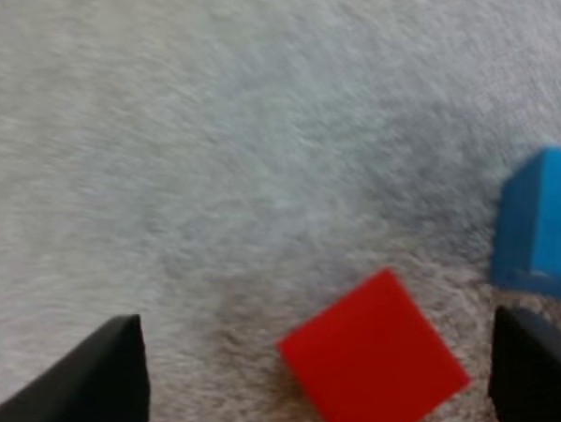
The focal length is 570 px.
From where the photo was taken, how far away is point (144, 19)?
0.759ft

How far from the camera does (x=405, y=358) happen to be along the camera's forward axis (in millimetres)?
154

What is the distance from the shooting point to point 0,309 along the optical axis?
206 mm

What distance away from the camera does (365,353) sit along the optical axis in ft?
0.509

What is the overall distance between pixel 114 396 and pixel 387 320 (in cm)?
8.4

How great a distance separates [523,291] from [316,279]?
0.237ft

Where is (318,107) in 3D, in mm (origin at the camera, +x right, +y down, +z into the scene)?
(15, -40, 219)

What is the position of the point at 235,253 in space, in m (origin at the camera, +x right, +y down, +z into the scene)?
(-0.016, 0.016, 0.209)

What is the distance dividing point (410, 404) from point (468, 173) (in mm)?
95

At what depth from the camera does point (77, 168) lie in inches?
8.58

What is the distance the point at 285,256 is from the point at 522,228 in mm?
80

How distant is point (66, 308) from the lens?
0.206 metres

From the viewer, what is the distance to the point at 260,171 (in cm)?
21.5

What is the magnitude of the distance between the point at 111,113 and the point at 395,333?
5.39 inches

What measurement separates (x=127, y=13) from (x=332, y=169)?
104 millimetres

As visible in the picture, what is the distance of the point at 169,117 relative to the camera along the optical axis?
8.69 inches

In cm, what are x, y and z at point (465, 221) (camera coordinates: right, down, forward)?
(6.7, 0.4, 20.7)

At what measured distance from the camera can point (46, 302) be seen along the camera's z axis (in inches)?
8.14
